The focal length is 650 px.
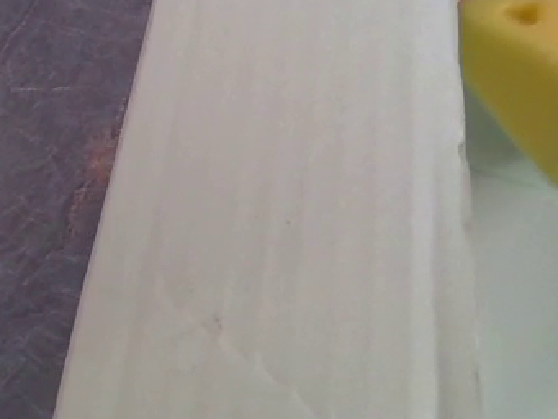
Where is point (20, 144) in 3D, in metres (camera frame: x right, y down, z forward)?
(-0.093, -0.023, 0.225)

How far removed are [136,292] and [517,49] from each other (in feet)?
0.28

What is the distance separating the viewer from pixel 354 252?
0.211ft

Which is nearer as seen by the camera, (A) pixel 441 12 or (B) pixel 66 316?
(A) pixel 441 12

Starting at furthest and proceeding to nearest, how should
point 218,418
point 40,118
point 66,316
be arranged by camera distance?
point 40,118
point 66,316
point 218,418

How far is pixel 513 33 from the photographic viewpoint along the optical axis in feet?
0.38

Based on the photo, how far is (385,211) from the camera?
0.07 meters

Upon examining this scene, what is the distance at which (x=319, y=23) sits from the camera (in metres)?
0.08

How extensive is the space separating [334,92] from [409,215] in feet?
0.05

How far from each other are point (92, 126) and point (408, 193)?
19.1 cm

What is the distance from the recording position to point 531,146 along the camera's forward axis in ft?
0.43

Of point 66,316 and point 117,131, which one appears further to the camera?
point 117,131

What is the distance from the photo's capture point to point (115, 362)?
0.06 metres

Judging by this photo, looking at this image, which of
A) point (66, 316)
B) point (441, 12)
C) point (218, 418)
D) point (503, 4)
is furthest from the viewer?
point (66, 316)

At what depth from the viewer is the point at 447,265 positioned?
0.06 metres

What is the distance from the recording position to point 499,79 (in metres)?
0.12

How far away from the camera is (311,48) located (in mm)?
75

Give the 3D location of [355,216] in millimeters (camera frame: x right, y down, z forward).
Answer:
(8, 1, 66)

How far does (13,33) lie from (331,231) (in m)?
0.22

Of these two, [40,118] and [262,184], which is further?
[40,118]

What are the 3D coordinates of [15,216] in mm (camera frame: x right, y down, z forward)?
(-90, 2, 213)
